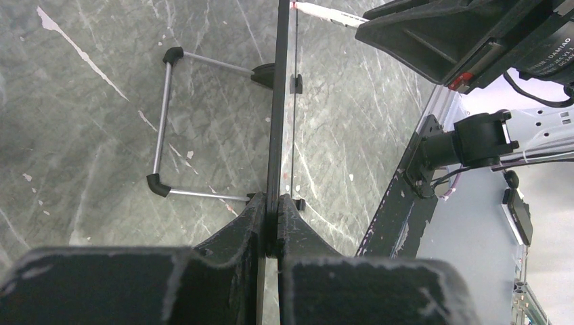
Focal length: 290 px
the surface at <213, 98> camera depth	12.9 inches
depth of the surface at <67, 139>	9.4 inches
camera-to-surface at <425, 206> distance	21.3 inches
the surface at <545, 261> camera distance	32.8 inches
